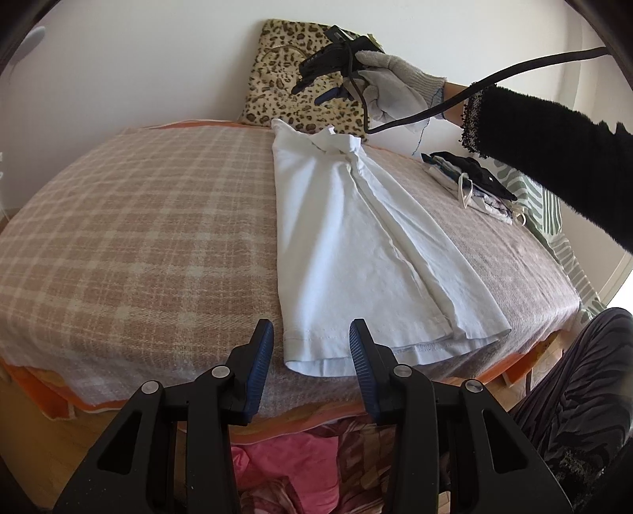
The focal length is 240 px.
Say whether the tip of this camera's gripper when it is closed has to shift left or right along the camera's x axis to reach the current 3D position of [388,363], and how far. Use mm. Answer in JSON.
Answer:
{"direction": "right", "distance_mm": 29}

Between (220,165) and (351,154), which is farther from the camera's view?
(351,154)

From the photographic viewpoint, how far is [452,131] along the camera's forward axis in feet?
2.341

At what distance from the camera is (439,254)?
9.49 inches

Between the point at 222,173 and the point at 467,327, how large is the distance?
0.320m

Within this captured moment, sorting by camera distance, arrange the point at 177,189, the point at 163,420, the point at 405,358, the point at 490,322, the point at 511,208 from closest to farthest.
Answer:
the point at 163,420, the point at 405,358, the point at 490,322, the point at 177,189, the point at 511,208

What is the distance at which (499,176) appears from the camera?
681 millimetres

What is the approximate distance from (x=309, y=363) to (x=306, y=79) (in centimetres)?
40.3

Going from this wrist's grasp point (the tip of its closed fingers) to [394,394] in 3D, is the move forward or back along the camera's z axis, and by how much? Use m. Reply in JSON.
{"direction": "back", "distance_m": 0.063}

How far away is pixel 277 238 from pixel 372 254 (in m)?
0.083

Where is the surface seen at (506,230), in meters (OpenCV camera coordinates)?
(0.455, -0.075, 0.430)

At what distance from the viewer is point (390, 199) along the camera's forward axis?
0.317 meters

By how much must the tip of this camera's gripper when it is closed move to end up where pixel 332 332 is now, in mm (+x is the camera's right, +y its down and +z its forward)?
(13, 7, 10)

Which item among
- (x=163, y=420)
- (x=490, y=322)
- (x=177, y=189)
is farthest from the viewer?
(x=177, y=189)

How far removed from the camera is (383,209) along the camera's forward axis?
28.4 cm

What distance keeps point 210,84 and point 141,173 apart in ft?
1.579

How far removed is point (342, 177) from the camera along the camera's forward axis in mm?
327

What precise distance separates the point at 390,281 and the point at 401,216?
0.441 feet

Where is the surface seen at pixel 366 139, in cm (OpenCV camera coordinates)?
(15.6, -35.1, 61.9)

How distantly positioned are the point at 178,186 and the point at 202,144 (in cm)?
18.2

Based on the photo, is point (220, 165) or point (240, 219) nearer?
point (240, 219)

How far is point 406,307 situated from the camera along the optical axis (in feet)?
0.553

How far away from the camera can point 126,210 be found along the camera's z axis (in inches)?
7.55

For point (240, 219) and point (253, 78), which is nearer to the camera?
point (240, 219)

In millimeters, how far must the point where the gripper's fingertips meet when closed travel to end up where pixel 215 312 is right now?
60

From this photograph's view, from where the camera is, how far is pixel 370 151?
1.837 ft

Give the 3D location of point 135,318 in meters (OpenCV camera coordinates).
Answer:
(-0.110, 0.035, 0.120)
